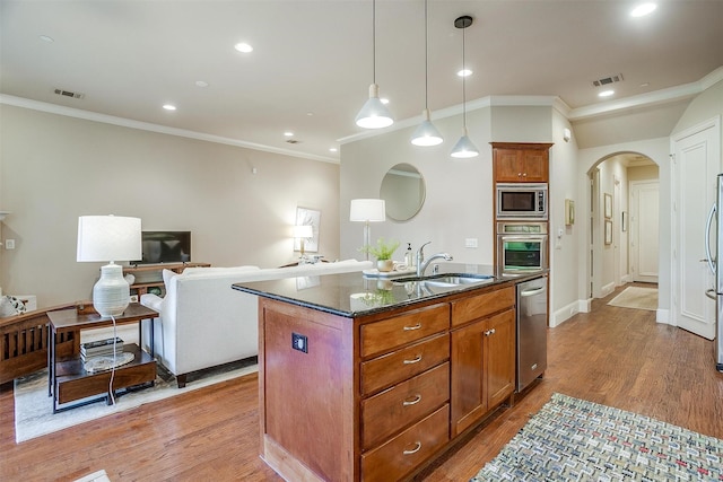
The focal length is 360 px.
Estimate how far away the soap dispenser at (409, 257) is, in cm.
301.0
